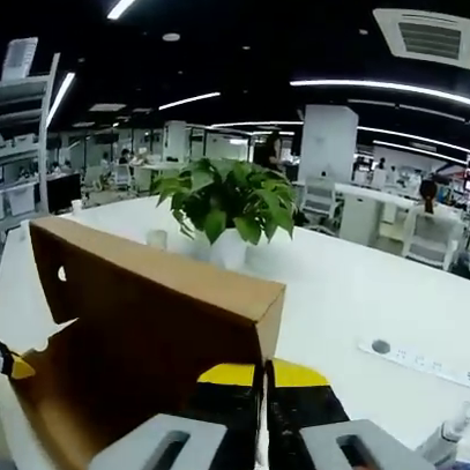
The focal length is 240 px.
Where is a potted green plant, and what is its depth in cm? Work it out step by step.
Location: (235, 202)
Edge pixels: (182, 232), (281, 174)
Apparent size = √((281 - 182)² + (232 - 174)²) = 115 px
Real size ≈ 29.3 cm
Depth = focal length · real size / apparent size = 240 · 29.3 / 115 = 61.1 cm
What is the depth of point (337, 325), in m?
0.471
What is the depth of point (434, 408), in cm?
25.0
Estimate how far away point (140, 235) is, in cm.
86.3
